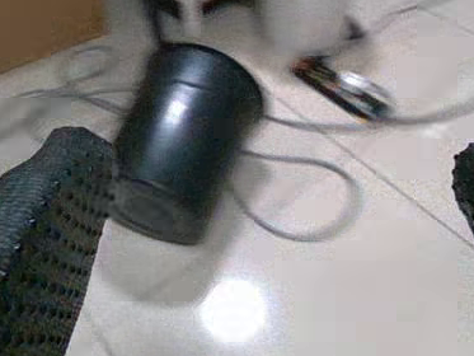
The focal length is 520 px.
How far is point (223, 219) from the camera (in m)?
0.88
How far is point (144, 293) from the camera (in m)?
0.79
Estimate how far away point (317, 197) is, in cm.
91.5
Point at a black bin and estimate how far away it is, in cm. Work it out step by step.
Pixel: (196, 111)
Opposite edges: (144, 232), (220, 52)
Span in pixels = sqrt((220 - 144)**2 + (232 - 52)**2) = 195 px
Physical span ~ 31.2 cm
Depth = focal length * physical span / span in pixels = 520 * 31.2 / 195 = 83.2 cm
